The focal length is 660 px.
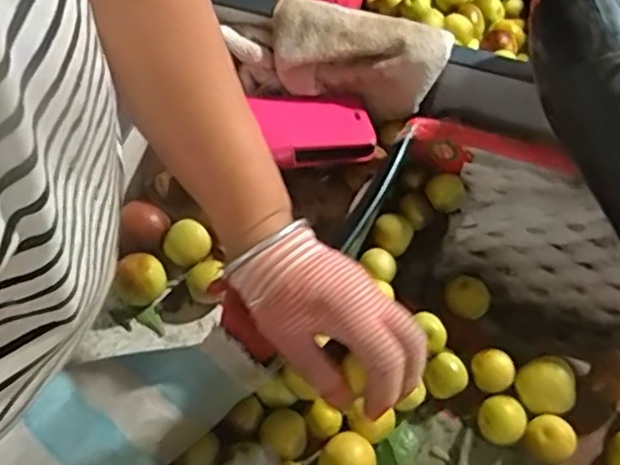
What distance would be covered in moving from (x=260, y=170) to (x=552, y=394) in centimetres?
26.6

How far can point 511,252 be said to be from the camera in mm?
584

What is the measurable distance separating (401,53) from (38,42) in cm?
37.1

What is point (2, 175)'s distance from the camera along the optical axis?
0.24 m

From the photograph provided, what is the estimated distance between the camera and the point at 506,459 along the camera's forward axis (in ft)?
1.58

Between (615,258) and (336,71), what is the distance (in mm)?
292

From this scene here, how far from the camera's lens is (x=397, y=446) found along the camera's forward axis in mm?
482

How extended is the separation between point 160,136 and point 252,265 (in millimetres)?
97

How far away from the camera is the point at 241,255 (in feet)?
1.34

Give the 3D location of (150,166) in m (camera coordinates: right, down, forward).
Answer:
(-0.135, -0.056, 0.561)

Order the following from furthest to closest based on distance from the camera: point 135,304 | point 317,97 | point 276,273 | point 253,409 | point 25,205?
1. point 317,97
2. point 135,304
3. point 253,409
4. point 276,273
5. point 25,205

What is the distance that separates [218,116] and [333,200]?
22.0 centimetres

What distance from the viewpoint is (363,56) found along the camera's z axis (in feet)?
1.87

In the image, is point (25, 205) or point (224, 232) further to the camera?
point (224, 232)

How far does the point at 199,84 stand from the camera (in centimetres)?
39.4

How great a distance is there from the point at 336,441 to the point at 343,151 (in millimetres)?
232

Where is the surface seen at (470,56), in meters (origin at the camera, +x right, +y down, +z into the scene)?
(0.135, -0.148, 0.553)

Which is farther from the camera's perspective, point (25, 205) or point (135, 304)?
point (135, 304)

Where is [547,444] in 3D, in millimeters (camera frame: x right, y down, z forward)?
(167, 149, 465)

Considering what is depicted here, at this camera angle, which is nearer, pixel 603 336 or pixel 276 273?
pixel 276 273

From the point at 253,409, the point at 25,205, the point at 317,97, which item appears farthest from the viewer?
the point at 317,97

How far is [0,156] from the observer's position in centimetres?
24.0

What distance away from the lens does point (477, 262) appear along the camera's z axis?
0.59 metres
